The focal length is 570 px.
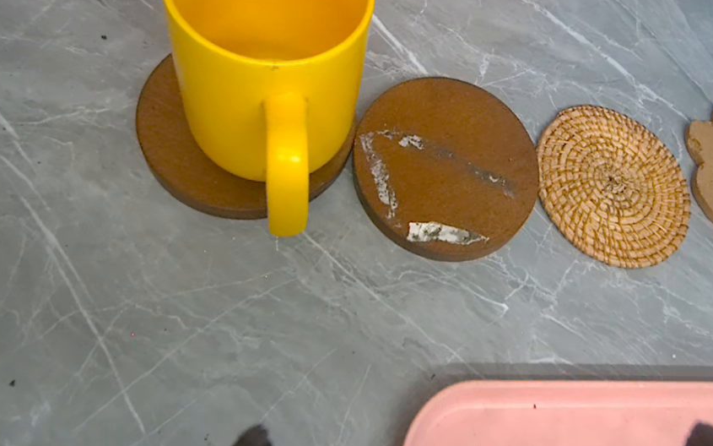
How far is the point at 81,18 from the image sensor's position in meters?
0.348

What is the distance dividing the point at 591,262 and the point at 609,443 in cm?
9.0

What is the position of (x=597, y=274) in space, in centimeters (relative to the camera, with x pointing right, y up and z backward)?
(14.0, -2.8, -31.3)

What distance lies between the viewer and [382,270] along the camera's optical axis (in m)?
0.305

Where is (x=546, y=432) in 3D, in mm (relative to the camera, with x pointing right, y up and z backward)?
(93, -93, -276)

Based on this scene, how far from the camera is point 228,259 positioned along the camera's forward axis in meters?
0.301

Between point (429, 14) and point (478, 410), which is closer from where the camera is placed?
point (478, 410)

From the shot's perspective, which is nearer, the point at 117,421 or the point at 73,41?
the point at 117,421

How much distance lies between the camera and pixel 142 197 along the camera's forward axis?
1.017ft

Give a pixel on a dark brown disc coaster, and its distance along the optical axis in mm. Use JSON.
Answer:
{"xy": [169, 157], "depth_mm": 306}

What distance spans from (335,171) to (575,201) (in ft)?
0.465

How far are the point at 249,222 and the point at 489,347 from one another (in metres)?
0.135

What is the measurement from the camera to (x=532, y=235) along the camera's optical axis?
0.319m

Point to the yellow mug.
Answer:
(266, 43)

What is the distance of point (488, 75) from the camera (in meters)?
0.363

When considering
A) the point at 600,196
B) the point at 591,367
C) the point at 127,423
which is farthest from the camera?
the point at 600,196

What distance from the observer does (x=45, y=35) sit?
1.118ft

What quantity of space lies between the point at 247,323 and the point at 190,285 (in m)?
0.032

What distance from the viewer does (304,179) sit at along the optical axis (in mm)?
222
